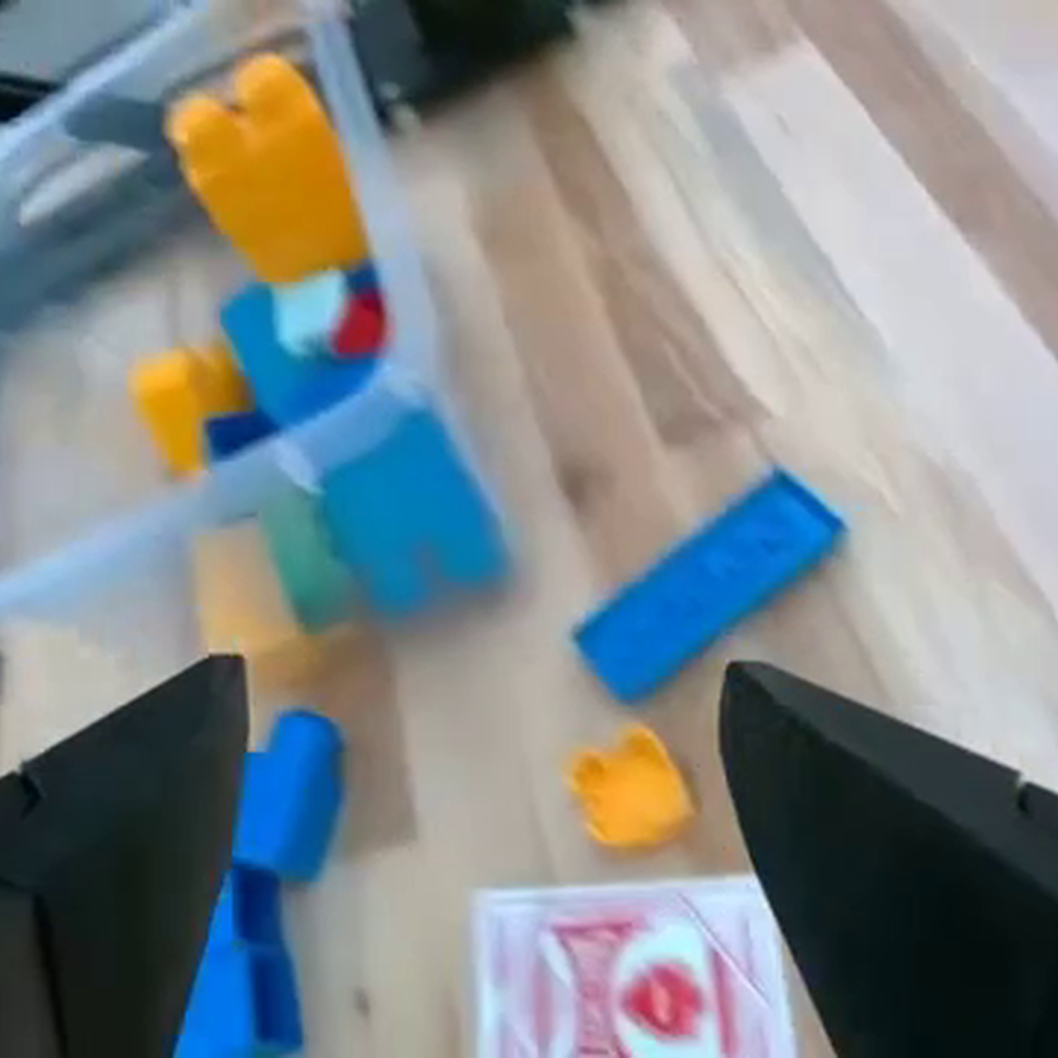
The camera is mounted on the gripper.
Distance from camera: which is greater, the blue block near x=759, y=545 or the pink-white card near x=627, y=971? the blue block
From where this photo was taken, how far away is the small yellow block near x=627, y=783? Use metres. 0.314 metres
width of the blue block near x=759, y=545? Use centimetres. 3.3 centimetres
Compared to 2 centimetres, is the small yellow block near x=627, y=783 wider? yep
